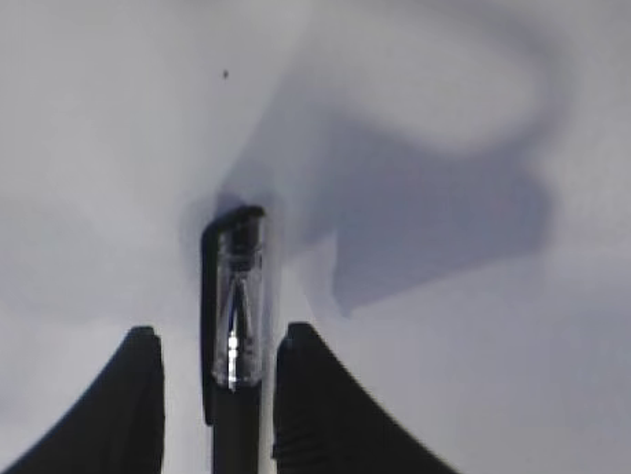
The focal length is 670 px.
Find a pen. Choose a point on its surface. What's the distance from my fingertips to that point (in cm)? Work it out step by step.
Where the fingertips would meet: at (213, 344), depth ≈ 12.1 cm
Pen: at (234, 284), depth ≈ 13.6 cm
Ahead = object depth - fingertip depth = 13.6 - 12.1 = 1.5 cm
Right of the fingertips ≈ 0.4 cm
Down from the fingertips ≈ -0.9 cm
Distance = sqrt(ahead^2 + right^2 + down^2) = sqrt(1.5^2 + 0.4^2 + (-0.9)^2) = 1.8 cm
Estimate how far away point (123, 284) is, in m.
0.146
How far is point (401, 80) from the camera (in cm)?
11.9
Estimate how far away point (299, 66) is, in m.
0.122
